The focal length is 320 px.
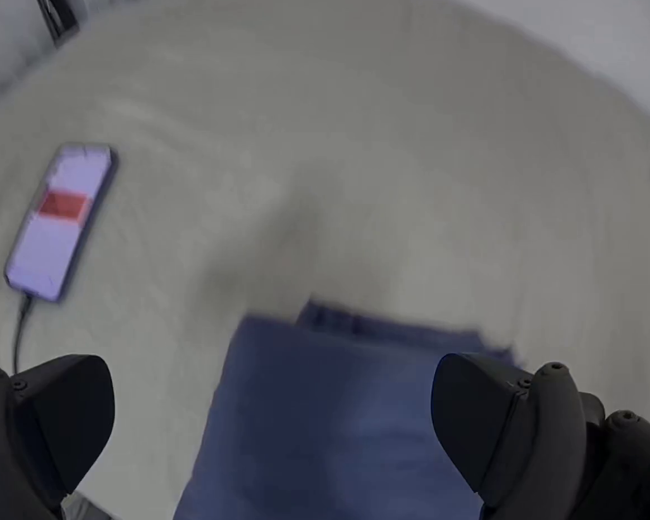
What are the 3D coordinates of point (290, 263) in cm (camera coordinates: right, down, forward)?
(-2.9, 0.4, 26.5)

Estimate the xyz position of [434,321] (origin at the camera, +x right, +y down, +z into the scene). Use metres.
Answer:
(0.096, 0.056, 0.269)

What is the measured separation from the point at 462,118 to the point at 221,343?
0.396 meters

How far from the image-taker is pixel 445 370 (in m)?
0.098

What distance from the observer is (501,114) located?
406mm

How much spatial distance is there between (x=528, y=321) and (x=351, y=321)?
190 mm

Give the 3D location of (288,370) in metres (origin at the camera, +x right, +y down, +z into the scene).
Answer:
(-0.021, 0.070, 0.192)

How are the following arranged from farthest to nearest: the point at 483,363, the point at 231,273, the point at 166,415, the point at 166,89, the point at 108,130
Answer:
the point at 166,89, the point at 108,130, the point at 231,273, the point at 166,415, the point at 483,363

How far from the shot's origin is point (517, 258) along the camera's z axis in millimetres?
309

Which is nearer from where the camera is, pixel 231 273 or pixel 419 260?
pixel 231 273

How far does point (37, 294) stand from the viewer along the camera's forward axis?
20.1 centimetres

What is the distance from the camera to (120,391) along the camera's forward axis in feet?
0.658

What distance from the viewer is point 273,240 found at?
0.886 ft

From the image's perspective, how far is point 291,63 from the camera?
14.22 inches

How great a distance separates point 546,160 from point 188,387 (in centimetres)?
52.0

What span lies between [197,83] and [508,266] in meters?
0.415

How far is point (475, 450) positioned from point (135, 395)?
0.756 feet

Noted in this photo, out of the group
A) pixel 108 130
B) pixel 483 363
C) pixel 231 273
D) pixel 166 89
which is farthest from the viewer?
pixel 166 89

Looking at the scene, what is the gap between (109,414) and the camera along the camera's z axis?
0.077 metres

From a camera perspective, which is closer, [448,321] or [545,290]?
[448,321]

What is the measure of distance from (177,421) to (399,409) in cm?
15.7

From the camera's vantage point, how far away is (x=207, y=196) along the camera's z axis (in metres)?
0.273

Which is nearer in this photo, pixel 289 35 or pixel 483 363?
pixel 483 363
